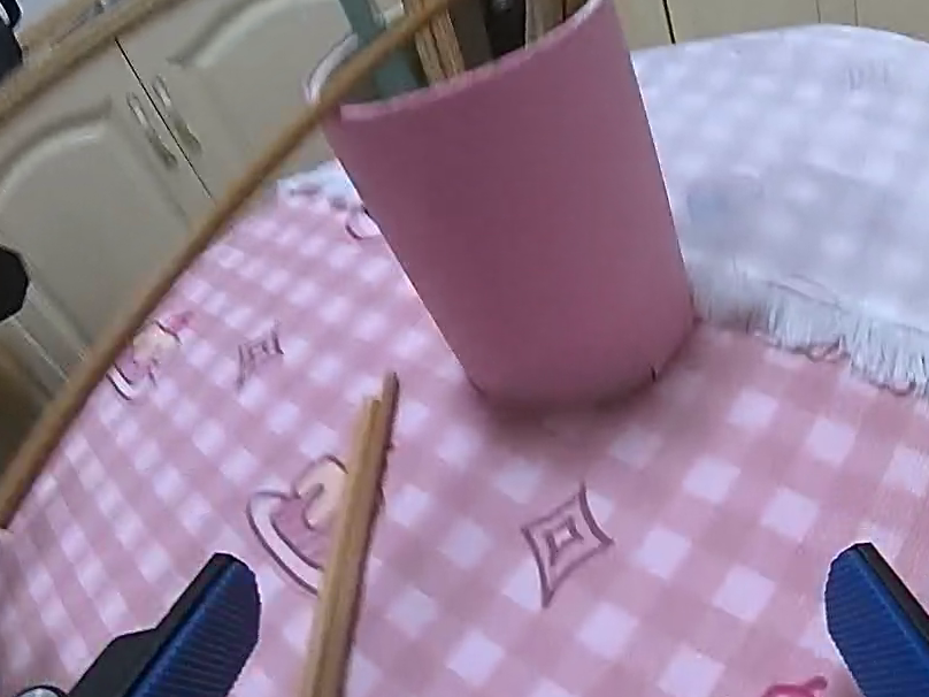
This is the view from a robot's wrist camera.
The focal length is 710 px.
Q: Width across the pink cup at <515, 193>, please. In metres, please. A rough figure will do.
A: Somewhere near 0.07 m.
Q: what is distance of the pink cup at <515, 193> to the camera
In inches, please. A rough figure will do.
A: It's roughly 6 in from the lens.
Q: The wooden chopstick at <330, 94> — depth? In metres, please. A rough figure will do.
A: 0.15 m or so.
